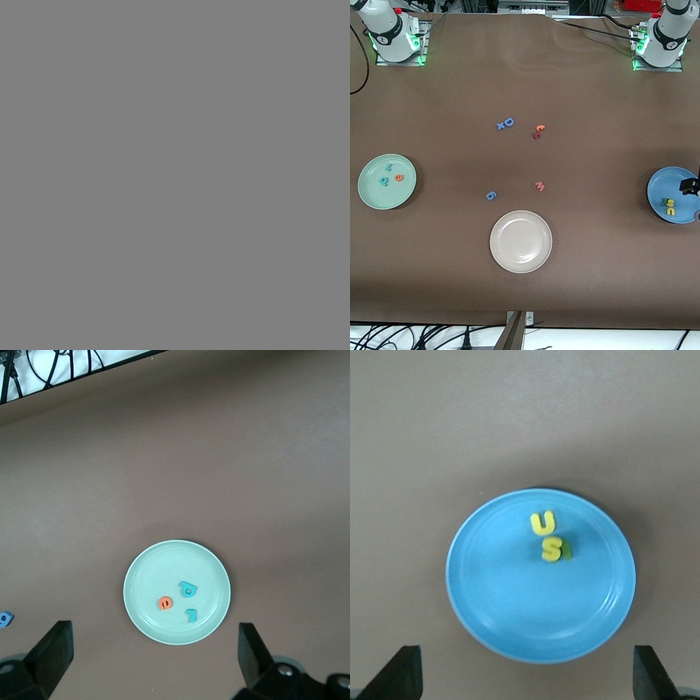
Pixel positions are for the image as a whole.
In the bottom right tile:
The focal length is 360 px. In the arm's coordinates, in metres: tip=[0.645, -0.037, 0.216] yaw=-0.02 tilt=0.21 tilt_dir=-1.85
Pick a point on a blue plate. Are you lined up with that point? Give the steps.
Blue plate: pixel (521, 605)
Where the gripper would land: (552, 517)
Offset right in the picture ~ -0.037 m
Offset up in the picture ~ -0.103 m
Picture right, in the arm's axes = (cos(yaw), sin(yaw)) = (cos(-0.02), sin(-0.02)) = (1.000, -0.020)
Picture up, in the arm's axes = (-sin(yaw), cos(yaw)) = (0.020, 1.000)
Move = offset right * picture right + offset up * picture up = -0.037 * (1.000, -0.020) + (-0.103) * (0.020, 1.000) = (-0.039, -0.102) m
Goal = tip + move = (0.645, -0.037) + (-0.039, -0.102) = (0.606, -0.139) m
Distance to move = sqrt((-0.039)**2 + (-0.102)**2) = 0.109 m
Lined up (within 0.02 m)? 0.109 >= 0.02, so no
